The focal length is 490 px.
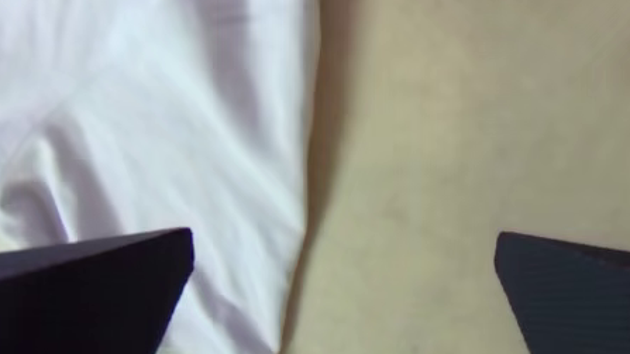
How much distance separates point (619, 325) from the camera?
6.0cm

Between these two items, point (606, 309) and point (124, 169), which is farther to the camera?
point (124, 169)

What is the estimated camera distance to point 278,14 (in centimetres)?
15.0

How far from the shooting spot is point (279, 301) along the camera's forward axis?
20.0cm

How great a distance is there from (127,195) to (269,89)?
0.085 m

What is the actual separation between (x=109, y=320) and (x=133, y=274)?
11mm

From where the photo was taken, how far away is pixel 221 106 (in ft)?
0.543

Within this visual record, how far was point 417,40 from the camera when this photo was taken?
0.146 meters

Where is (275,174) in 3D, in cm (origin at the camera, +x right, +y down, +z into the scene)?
(-1.4, -0.1, 17.1)

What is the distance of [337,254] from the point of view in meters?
0.186

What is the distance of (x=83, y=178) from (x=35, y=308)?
0.517 feet

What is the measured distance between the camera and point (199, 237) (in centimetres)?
19.6

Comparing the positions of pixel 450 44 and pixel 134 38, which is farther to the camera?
pixel 134 38

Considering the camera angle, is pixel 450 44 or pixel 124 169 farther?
pixel 124 169

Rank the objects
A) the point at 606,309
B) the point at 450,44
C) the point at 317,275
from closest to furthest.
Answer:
the point at 606,309 → the point at 450,44 → the point at 317,275

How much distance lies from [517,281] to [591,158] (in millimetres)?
75

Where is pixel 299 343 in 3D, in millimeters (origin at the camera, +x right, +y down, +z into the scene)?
(-8, 76, 211)

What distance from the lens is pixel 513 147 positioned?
152mm

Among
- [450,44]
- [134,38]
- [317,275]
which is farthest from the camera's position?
[317,275]

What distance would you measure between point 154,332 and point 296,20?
104 millimetres

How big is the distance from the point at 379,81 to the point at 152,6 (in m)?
0.084

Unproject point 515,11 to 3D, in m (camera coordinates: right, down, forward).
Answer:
(0.062, -0.050, 0.134)

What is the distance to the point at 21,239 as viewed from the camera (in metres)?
0.203
